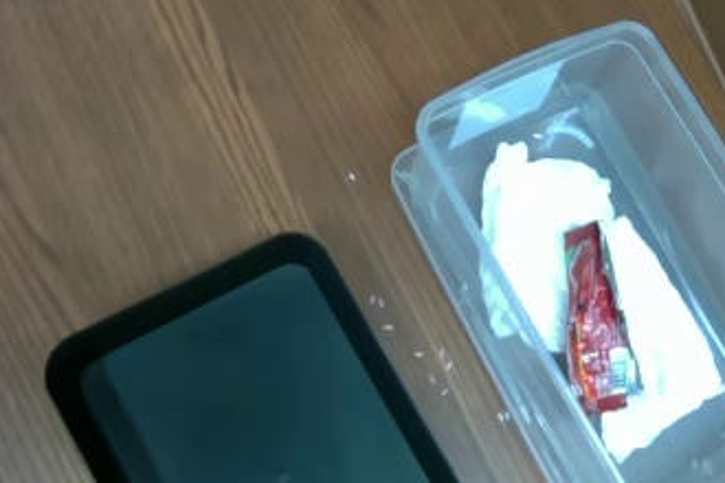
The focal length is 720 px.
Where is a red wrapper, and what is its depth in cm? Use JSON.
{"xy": [603, 374], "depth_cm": 49.8}
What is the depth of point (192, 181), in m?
0.50
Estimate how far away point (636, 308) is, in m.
0.52
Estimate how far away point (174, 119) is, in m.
0.50
